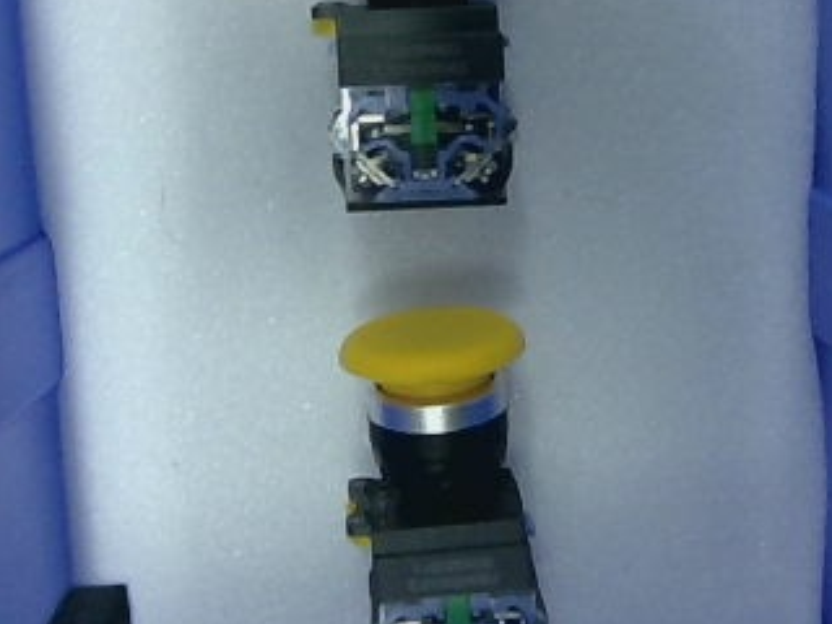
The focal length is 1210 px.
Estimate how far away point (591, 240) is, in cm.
27.0
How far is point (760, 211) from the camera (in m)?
0.270
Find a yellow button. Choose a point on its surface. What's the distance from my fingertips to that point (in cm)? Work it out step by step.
Where the fingertips would meet: pixel (511, 609), depth ~ 16.0 cm
Yellow button: pixel (419, 354), depth ~ 24.7 cm
Forward = object depth - fingertip depth = 24.7 - 16.0 = 8.7 cm
Right of the fingertips ~ -1.2 cm
Down from the fingertips ~ -2.1 cm
Straight-line distance = sqrt(forward**2 + right**2 + down**2) = sqrt(8.7**2 + (-1.2)**2 + (-2.1)**2) = 9.0 cm
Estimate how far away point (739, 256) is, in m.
0.271
